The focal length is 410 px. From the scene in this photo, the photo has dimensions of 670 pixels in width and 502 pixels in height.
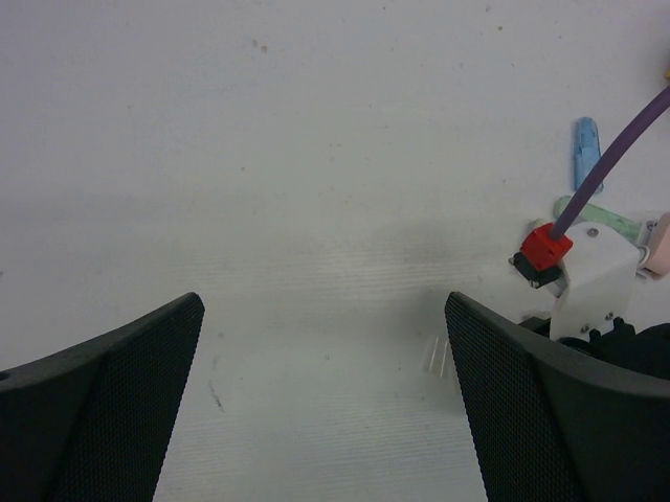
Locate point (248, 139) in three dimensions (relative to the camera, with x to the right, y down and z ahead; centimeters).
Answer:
(-8.9, -10.9, 38.9)

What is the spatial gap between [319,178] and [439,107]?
0.484 feet

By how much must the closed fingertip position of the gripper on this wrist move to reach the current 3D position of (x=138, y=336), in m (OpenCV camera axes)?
(-0.044, -0.003, -0.045)

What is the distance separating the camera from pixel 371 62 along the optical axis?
42.1 cm

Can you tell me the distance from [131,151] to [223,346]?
0.657 feet

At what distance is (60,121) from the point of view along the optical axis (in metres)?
0.374

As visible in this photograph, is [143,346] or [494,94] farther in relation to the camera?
[494,94]

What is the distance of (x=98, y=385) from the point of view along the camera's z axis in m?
0.086

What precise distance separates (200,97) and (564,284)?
353 mm

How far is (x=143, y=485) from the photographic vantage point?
107 millimetres

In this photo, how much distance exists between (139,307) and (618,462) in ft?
1.168

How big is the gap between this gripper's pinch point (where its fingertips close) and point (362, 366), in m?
0.221

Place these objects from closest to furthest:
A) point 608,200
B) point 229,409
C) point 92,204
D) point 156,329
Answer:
point 156,329
point 229,409
point 92,204
point 608,200

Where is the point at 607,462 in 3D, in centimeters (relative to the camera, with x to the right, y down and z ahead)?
(4.3, 3.3, 6.5)

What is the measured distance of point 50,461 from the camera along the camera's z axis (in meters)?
0.072

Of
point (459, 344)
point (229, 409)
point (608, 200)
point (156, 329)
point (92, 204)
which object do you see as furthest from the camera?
point (608, 200)

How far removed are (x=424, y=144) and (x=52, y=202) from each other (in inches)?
13.70

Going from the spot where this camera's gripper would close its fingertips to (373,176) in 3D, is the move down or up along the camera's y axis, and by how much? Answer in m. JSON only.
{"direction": "up", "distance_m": 0.100}

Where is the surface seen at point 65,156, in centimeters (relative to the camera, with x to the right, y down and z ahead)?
(-25.1, -8.9, 36.8)

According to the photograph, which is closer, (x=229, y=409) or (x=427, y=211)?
(x=229, y=409)

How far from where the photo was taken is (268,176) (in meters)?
0.383

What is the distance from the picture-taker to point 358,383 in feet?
1.153

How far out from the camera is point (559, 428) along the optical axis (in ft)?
0.249

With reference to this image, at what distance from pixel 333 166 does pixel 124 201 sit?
193 millimetres

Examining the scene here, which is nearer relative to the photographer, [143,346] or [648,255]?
[143,346]

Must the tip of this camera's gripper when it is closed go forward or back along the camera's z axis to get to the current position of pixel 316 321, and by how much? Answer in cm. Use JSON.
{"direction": "forward", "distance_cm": 21.1}

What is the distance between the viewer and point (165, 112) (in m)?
0.386
